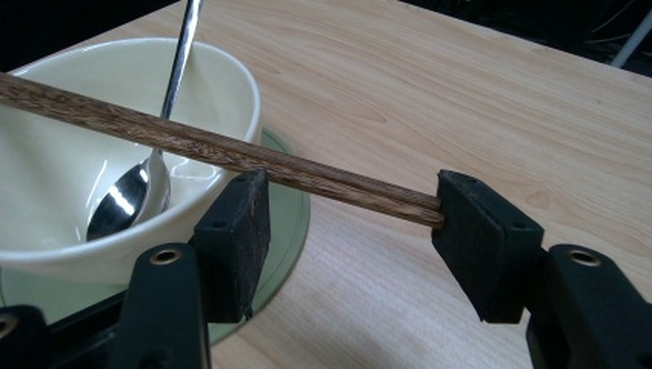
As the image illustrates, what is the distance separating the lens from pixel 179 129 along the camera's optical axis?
100 millimetres

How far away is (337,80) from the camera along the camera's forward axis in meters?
0.262

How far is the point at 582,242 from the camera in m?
0.173

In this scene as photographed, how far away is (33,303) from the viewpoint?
150 millimetres

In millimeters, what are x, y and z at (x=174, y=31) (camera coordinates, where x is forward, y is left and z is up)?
(312, 142, 144)

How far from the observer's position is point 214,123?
0.181 meters

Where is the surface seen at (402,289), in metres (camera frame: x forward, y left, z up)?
(0.157, -0.036, -0.050)

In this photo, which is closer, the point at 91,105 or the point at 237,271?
the point at 237,271

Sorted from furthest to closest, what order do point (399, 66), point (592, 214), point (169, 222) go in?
1. point (399, 66)
2. point (592, 214)
3. point (169, 222)

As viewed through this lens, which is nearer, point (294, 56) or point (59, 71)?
point (59, 71)

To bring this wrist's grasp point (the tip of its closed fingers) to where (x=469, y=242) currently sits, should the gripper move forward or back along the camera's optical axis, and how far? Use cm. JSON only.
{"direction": "back", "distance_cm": 2.9}

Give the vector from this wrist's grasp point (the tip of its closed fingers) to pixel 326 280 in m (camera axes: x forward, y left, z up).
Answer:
(0.048, 0.008, -0.040)

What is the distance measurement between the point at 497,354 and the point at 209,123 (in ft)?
0.580

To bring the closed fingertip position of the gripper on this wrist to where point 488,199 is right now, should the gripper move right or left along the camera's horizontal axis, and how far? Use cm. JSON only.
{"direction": "right", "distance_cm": 3.1}

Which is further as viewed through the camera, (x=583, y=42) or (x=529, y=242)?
(x=583, y=42)

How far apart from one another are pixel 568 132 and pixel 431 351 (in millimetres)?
180

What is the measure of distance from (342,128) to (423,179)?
2.56 inches

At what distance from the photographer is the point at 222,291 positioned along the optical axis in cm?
7.2

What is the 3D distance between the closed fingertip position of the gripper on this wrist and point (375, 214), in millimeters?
74

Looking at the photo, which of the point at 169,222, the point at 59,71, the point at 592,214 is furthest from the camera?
the point at 592,214

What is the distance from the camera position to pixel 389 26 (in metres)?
0.318

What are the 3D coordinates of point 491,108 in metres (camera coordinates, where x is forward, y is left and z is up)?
(0.241, -0.120, 0.055)

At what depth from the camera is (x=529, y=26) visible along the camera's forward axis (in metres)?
1.371

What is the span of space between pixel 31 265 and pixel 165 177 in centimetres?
7.3

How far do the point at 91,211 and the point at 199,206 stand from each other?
112 mm

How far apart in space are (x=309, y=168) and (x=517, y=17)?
1.664 metres

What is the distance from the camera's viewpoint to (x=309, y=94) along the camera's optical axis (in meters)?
0.251
